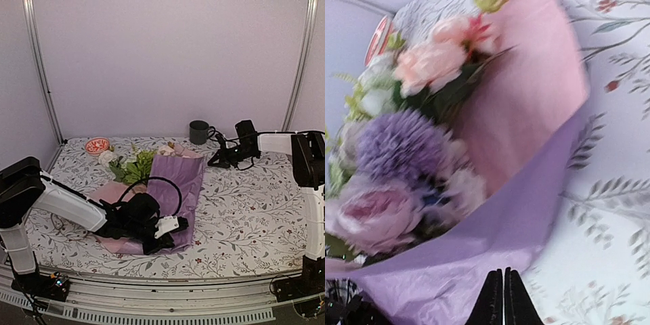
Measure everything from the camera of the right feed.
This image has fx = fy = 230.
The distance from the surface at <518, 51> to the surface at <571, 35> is 5.3 cm.
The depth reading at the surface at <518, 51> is 18.3 cm.
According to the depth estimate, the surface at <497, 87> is 19.5 cm from the camera.
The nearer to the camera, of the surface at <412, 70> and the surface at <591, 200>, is the surface at <591, 200>.
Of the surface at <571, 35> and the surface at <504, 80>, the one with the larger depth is the surface at <504, 80>.
